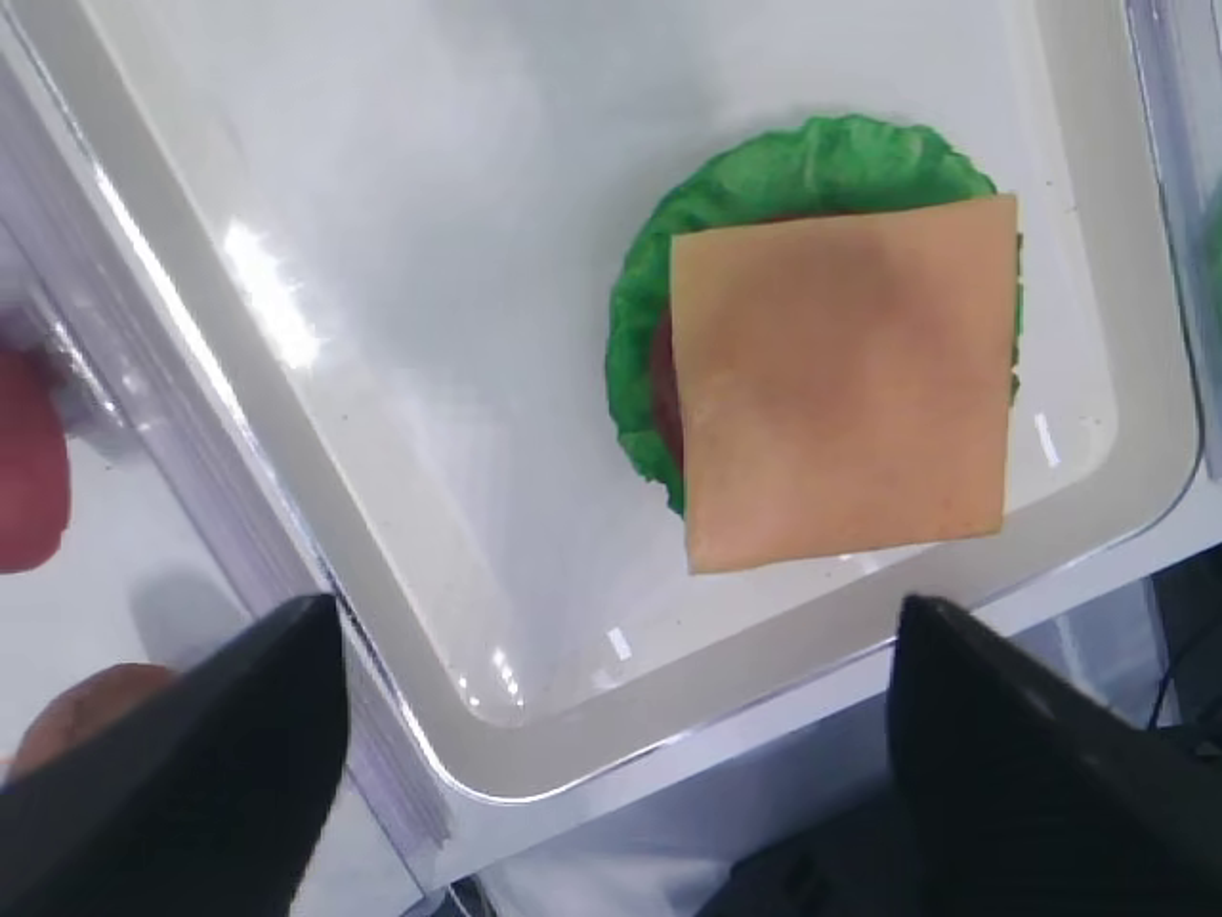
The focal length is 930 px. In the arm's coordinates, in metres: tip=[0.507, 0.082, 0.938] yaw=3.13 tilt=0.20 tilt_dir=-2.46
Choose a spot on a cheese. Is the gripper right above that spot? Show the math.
Cheese: pixel (841, 383)
Where the gripper would land: (529, 383)
Gap right in the image ~ 0.075 m
Gap up in the image ~ 0.007 m
Image right, in the arm's axes = (cos(yaw), sin(yaw)) = (cos(3.13), sin(3.13)) = (-1.000, 0.012)
Image up, in the arm's axes = (-sin(yaw), cos(yaw)) = (-0.012, -1.000)
Move = gap right * image right + gap up * image up = 0.075 * (-1.000, 0.012) + 0.007 * (-0.012, -1.000) = (-0.075, -0.006) m
Target = tip + move = (0.507, 0.082) + (-0.075, -0.006) = (0.432, 0.076) m
Distance to move = sqrt((-0.075)**2 + (-0.006)**2) = 0.075 m
Lined up (within 0.02 m)? 0.075 >= 0.02, so no
